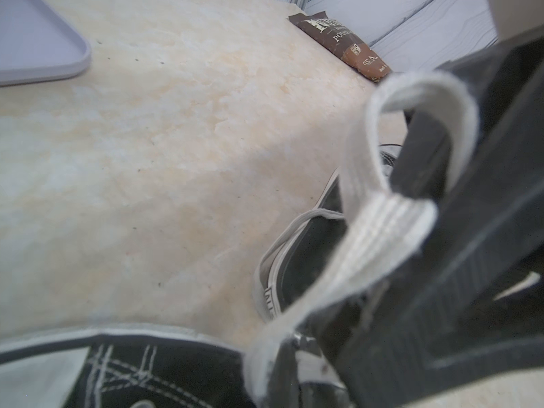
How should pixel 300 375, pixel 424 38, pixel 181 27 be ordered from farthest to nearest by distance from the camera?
pixel 424 38 > pixel 181 27 > pixel 300 375

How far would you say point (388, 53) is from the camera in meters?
0.56

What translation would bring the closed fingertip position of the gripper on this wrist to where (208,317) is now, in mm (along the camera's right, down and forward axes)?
(-43, 5, 37)

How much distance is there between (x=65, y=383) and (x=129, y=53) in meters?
0.26

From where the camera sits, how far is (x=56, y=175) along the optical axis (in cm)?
14.9

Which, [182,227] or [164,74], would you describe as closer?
[182,227]

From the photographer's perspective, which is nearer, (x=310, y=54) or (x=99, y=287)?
(x=99, y=287)

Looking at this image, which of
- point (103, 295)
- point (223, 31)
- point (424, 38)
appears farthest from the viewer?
point (424, 38)

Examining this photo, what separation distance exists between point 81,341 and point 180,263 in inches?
2.29

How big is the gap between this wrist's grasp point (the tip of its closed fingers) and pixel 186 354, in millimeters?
43

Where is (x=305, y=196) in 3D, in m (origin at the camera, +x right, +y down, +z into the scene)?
(0.032, -0.006, 0.212)

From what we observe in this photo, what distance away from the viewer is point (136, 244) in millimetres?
140

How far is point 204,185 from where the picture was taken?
0.594 feet

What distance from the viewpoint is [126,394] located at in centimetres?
8.2

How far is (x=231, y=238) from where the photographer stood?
16.2cm

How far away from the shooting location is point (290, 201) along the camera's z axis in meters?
0.20

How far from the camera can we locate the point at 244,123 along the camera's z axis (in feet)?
0.80

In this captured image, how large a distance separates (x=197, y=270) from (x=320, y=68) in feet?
1.31

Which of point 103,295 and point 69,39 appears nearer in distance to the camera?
point 103,295

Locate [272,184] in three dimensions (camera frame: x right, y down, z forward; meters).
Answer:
(0.001, -0.015, 0.206)

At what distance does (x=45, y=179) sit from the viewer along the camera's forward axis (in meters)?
0.15

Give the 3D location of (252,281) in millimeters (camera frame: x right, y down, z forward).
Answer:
(-12, 48, 149)

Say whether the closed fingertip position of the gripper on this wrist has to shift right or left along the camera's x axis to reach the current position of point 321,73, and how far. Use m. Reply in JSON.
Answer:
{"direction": "right", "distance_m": 0.079}

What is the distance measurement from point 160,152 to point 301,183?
0.395ft

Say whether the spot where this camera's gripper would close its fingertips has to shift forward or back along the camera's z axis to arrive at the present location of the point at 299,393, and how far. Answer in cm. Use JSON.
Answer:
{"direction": "back", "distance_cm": 3.0}
